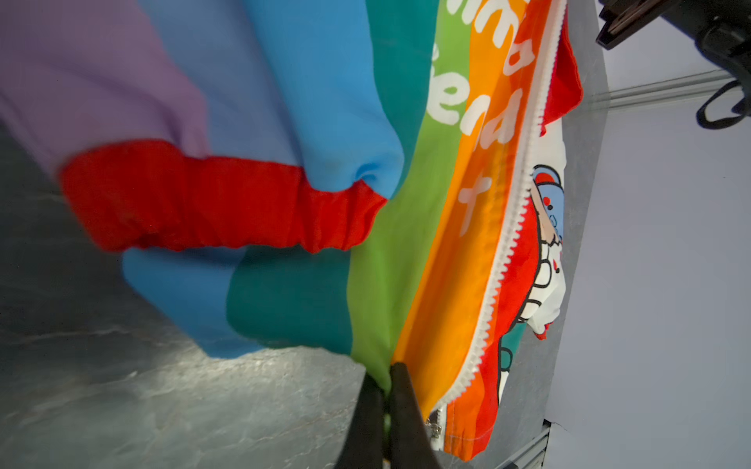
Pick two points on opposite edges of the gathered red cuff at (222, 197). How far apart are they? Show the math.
Physical size: about 2.8 cm
Opposite edges: (222, 246), (223, 157)
Size in the image = sqrt((223 - 222)^2 + (246 - 157)^2) = 89 px
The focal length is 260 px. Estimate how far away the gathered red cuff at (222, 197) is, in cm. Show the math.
Depth = focal length * physical size / size in the image = 260 * 2.8 / 89 = 8.2 cm
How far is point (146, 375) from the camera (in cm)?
10.2
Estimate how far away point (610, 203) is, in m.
0.589
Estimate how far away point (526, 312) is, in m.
0.248
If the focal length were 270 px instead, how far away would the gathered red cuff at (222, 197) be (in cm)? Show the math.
Depth = focal length * physical size / size in the image = 270 * 2.8 / 89 = 8.5 cm
